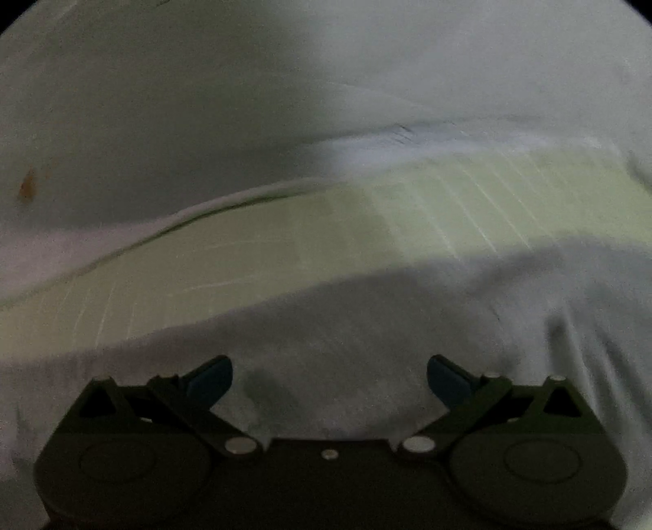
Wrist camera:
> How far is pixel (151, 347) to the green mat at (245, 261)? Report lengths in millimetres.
Roughly 92 millimetres in a straight line.
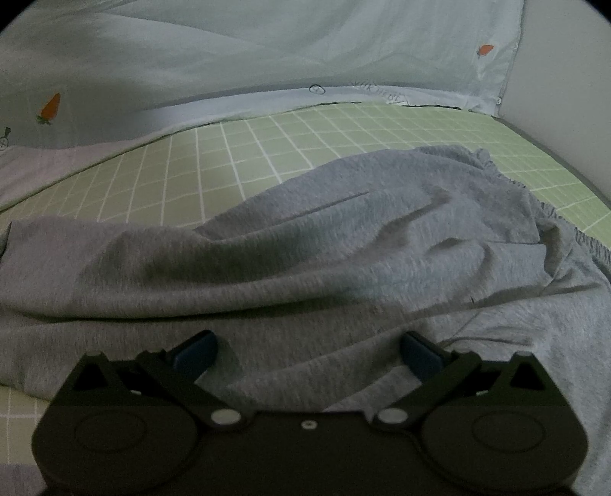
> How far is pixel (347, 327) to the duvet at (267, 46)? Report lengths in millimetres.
Roughly 384 millimetres in a straight line.
